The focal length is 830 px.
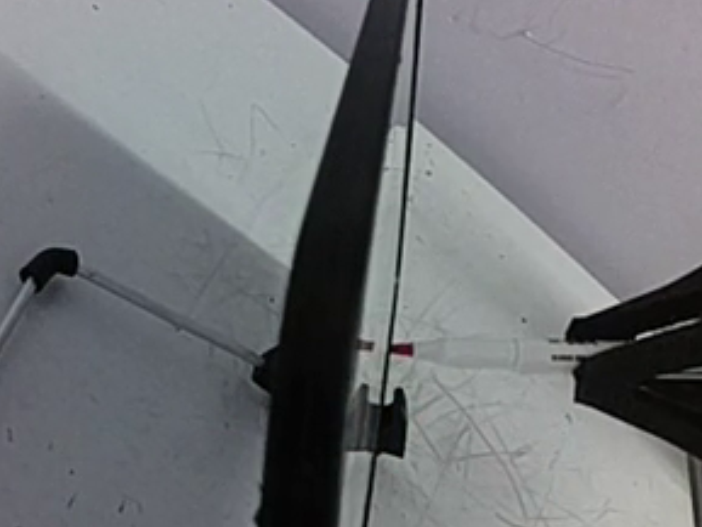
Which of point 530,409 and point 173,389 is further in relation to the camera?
point 530,409

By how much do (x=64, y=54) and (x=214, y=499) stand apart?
0.266m

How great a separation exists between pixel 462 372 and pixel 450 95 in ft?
1.015

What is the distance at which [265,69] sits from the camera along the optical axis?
56.8 cm

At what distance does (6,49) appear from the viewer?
0.398m

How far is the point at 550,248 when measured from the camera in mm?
671

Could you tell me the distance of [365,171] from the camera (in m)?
0.075

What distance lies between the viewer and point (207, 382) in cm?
33.2

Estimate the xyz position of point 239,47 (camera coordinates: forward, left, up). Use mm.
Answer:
(567, 78, 153)

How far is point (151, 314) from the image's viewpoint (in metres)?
0.339

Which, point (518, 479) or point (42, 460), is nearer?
point (42, 460)

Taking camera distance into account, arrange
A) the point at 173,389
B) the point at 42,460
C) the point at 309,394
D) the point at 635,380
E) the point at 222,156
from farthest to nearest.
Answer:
the point at 222,156 → the point at 173,389 → the point at 42,460 → the point at 635,380 → the point at 309,394

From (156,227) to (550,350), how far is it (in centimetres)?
21.6

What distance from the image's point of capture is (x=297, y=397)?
0.064 metres

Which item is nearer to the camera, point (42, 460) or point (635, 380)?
point (635, 380)

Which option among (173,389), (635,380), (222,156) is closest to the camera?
(635,380)

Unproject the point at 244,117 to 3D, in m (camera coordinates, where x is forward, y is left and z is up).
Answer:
(0.499, 0.065, 0.089)

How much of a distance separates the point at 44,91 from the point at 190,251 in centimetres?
11.6

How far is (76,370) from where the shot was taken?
29.4 centimetres

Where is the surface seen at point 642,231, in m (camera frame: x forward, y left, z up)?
(0.694, -0.255, 0.028)

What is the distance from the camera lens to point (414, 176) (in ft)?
1.969

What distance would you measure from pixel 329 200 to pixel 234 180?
38.1 centimetres

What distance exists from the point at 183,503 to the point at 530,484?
213 millimetres
